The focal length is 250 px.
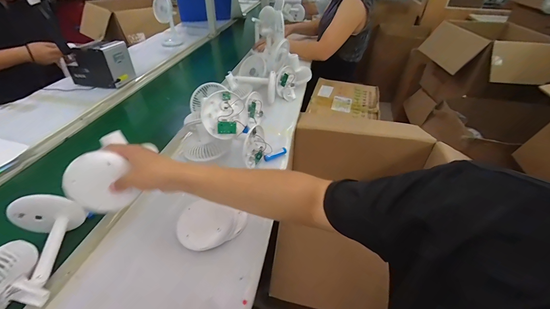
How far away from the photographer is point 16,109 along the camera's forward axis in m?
0.847

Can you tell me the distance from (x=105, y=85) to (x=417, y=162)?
1.179 meters

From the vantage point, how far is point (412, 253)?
0.261m

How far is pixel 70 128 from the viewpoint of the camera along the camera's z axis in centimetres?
78.8

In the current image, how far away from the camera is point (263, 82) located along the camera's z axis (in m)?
0.868

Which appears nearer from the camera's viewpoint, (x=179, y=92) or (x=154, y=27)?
(x=179, y=92)

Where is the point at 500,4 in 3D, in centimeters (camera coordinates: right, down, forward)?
(166.8, -111.1, 187.1)

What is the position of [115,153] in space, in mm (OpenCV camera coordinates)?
(-264, -2, 420)

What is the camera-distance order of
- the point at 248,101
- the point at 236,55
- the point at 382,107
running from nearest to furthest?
the point at 248,101 < the point at 236,55 < the point at 382,107

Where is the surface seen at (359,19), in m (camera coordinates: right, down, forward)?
(0.394, -0.634, 1.188)

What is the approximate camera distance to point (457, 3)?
2.127m

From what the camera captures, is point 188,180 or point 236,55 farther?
point 236,55

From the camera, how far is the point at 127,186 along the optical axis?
0.411m

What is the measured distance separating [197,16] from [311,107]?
119.2 cm

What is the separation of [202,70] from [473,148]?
5.230ft

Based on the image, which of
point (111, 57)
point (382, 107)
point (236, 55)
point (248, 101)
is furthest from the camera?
point (382, 107)

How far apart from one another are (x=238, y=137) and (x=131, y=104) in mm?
687

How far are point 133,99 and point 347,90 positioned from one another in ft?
3.151

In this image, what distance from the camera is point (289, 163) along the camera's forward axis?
94.5 centimetres

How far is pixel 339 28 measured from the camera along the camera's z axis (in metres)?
1.216

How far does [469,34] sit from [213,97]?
1423 millimetres

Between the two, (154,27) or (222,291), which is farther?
(154,27)

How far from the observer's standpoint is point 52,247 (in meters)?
0.446
